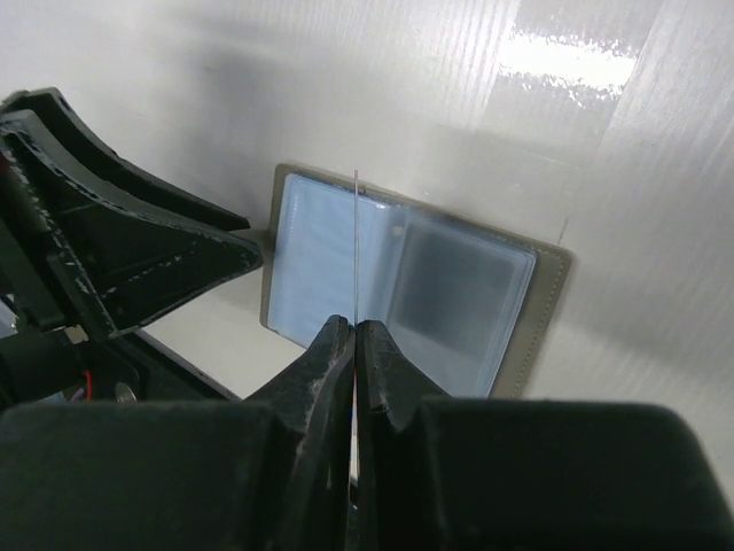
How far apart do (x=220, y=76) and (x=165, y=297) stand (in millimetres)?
132

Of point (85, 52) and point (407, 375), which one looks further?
point (85, 52)

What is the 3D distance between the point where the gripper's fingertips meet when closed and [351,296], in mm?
88

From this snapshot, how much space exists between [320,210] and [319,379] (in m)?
0.15

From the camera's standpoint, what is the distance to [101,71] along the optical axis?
313 millimetres

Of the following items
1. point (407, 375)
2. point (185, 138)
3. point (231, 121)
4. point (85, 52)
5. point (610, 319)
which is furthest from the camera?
point (85, 52)

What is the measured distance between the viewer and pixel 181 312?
0.33 metres

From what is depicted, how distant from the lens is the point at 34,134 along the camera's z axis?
167 millimetres

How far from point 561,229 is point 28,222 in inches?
8.64

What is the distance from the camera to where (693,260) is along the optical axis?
0.550 feet

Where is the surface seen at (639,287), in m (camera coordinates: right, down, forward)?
(0.110, 0.006, 0.179)

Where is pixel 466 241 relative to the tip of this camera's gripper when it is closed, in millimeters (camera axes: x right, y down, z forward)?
(48, -32, 50)

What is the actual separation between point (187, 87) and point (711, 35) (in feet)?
0.85

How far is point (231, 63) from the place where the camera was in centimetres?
25.3

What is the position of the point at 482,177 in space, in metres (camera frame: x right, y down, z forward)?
(0.052, -0.042, 0.199)

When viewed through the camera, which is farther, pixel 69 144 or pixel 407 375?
pixel 69 144

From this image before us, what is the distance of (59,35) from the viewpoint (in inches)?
12.86

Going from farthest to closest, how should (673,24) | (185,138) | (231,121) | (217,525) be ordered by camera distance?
(185,138)
(231,121)
(673,24)
(217,525)

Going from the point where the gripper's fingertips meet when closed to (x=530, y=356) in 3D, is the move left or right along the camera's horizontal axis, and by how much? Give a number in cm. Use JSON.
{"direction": "right", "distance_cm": 7.8}

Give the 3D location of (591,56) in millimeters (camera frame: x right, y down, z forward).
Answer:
(86, -81, 168)

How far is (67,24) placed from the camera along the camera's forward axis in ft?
1.05

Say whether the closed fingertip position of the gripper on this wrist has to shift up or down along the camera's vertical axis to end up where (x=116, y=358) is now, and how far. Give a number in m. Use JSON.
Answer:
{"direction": "down", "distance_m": 0.055}

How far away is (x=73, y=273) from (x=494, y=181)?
0.616ft

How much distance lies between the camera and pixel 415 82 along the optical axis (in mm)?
204

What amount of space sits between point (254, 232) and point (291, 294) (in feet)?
0.15

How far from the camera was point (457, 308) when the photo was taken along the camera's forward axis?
208 mm

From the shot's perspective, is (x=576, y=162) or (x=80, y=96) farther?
(x=80, y=96)
